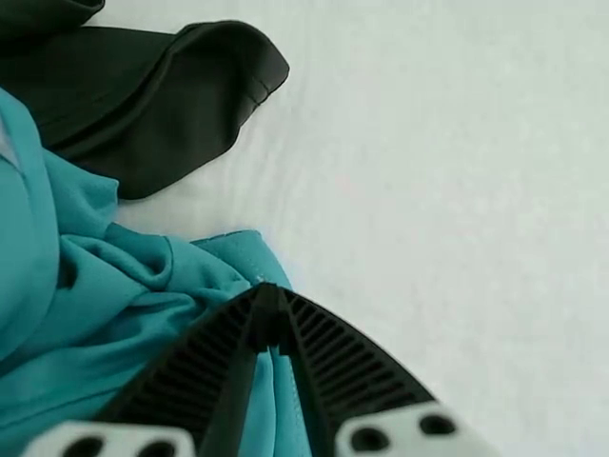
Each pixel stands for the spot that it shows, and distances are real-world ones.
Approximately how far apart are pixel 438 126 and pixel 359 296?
77mm

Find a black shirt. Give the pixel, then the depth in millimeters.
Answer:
(143, 95), 152 millimeters

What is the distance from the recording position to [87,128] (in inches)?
5.90

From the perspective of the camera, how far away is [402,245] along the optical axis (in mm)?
168

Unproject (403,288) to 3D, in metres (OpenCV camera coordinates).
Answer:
(0.038, 0.023, 0.165)

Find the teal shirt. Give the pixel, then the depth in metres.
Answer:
[95, 305], 0.126 metres

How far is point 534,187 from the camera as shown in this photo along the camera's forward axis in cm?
17.1

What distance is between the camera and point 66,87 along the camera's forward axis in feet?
0.51

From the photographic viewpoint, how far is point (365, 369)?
9.1 centimetres

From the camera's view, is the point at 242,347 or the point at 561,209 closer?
the point at 242,347

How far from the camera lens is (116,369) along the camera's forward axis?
0.13 m

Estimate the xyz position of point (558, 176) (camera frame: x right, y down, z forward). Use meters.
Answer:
(0.101, -0.021, 0.172)

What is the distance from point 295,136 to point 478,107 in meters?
0.08

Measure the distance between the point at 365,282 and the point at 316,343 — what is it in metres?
0.07

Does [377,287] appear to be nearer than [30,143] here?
No

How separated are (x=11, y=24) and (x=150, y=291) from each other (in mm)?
112

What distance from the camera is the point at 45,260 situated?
12.0 cm

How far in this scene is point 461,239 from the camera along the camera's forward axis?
0.551 feet

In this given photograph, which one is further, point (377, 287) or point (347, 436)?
point (377, 287)
